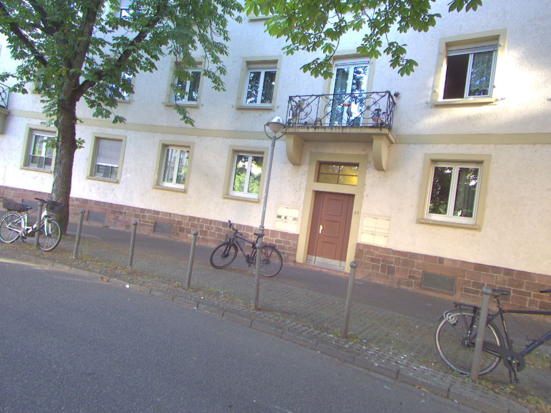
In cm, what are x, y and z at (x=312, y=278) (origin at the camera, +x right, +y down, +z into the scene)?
(95, 178, 859)

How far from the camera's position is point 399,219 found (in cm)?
913

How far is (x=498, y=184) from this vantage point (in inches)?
315

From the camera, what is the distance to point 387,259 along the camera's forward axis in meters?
9.13

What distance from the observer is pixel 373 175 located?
963 centimetres

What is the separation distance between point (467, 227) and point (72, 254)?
930 centimetres

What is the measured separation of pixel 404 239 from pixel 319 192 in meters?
2.93

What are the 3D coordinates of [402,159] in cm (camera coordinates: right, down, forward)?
(348, -123, 927)

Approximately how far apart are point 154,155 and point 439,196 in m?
11.0

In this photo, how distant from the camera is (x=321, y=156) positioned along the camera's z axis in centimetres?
1046

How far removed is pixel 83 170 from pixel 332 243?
401 inches

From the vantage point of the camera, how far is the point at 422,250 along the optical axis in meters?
8.75

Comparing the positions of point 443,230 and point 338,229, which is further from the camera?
point 338,229

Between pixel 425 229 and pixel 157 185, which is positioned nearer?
pixel 425 229

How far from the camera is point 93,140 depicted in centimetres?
1362

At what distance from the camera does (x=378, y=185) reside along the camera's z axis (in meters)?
9.53

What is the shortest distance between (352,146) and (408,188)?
6.61ft

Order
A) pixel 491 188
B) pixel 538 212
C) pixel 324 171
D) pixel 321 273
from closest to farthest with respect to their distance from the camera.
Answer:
1. pixel 538 212
2. pixel 491 188
3. pixel 321 273
4. pixel 324 171

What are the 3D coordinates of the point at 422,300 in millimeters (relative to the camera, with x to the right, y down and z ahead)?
(3457, 2120, 7860)

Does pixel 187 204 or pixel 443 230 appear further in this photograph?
pixel 187 204

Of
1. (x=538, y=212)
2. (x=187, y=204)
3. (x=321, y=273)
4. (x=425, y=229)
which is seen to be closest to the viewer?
(x=538, y=212)

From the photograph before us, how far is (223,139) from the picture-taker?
12.0m

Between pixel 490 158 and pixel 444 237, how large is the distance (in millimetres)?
2116
